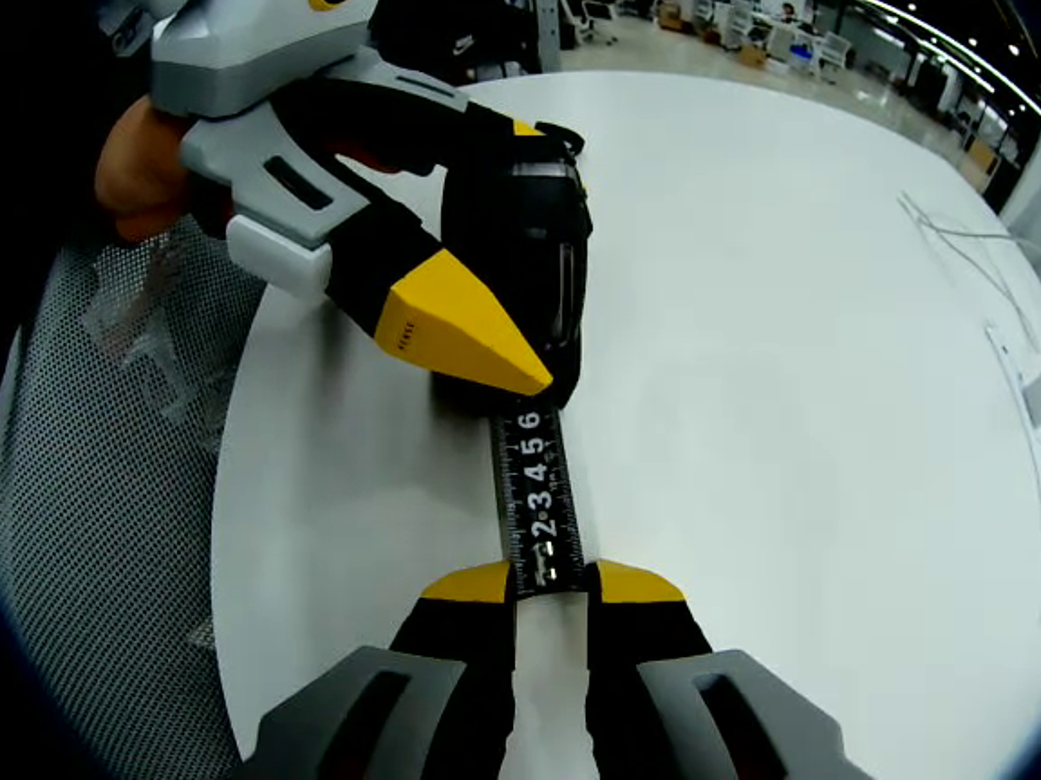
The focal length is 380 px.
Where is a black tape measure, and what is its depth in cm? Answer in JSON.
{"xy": [535, 495], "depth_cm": 11.5}
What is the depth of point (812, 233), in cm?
20.1
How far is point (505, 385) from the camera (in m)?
0.11
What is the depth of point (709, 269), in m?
0.19
